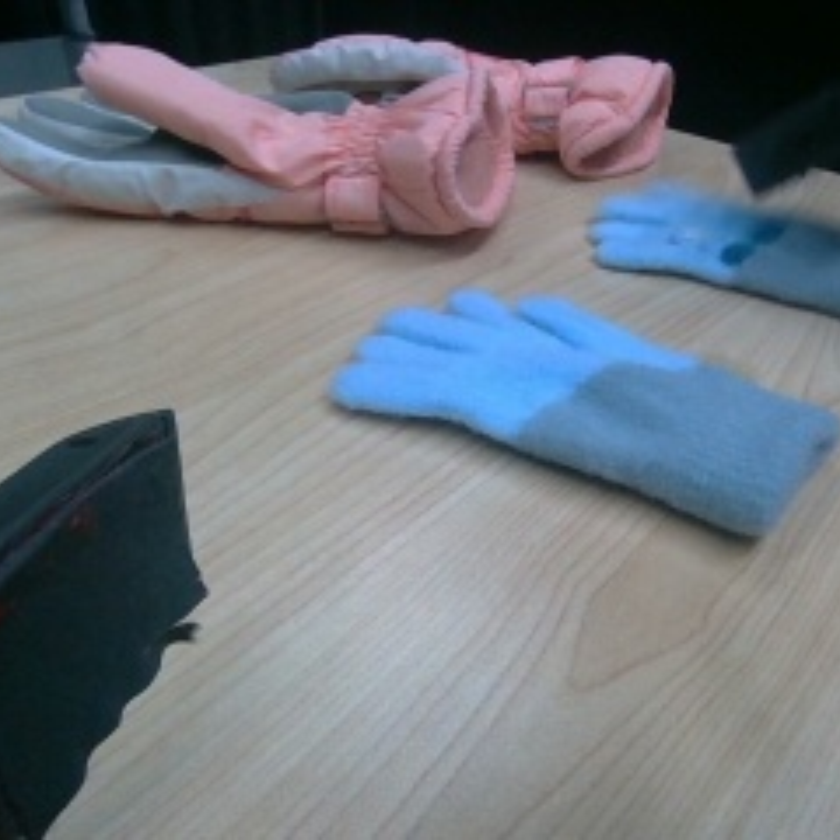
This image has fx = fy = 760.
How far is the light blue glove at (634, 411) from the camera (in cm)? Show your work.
Physical size: about 13.0 cm
Edge pixels: (380, 330), (813, 469)
Apparent size = sqrt((813 - 380)^2 + (469 - 330)^2) = 455 px
Distance from the camera = focal length * physical size / apparent size = 760 * 13.0 / 455 = 21.7 cm
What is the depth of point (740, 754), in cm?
14.0
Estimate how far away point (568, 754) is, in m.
0.138
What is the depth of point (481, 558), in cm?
17.5
